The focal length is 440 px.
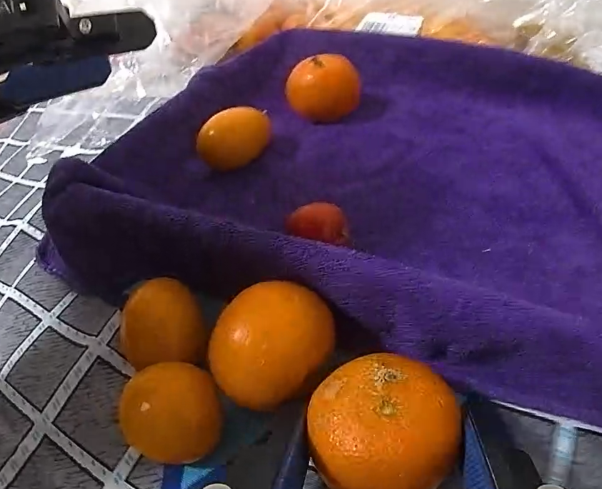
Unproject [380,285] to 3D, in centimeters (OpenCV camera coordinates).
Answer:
(2.2, 1.1, 11.8)

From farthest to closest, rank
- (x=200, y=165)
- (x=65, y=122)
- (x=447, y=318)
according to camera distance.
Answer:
(x=65, y=122)
(x=200, y=165)
(x=447, y=318)

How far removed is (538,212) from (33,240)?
26.7 cm

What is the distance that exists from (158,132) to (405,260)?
0.151 meters

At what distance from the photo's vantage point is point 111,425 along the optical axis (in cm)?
13.6

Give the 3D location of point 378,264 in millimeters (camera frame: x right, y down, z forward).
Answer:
(21, 5, 119)

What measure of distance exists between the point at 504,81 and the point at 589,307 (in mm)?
167

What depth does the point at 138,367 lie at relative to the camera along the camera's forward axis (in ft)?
0.452

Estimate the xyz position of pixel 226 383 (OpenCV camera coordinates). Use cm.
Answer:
(-2.2, 3.8, 11.8)

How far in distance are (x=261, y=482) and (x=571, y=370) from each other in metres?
0.085

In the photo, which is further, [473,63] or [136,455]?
[473,63]

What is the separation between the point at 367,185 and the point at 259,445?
138mm

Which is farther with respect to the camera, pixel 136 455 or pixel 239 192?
pixel 239 192

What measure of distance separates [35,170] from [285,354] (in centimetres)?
29.5

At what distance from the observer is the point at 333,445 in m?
0.095

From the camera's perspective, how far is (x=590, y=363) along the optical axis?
0.095 meters

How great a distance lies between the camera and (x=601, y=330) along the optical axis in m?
0.092

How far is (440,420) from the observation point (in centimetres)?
9.5

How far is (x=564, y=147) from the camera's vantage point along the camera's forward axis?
0.207 metres

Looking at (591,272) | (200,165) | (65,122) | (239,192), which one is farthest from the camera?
(65,122)

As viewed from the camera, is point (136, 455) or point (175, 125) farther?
point (175, 125)

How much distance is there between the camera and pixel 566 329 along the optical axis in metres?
0.095

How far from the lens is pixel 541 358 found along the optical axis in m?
0.102
